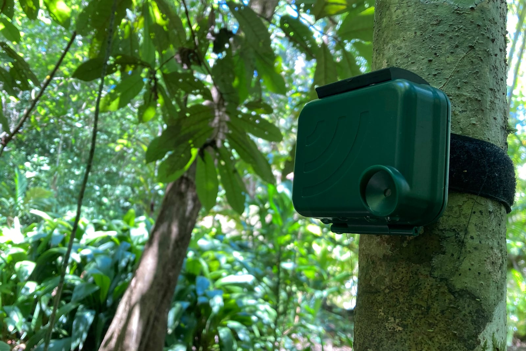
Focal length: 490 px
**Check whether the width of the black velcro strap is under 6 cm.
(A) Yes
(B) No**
(A) Yes

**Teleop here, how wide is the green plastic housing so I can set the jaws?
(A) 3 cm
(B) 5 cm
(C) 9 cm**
(C) 9 cm

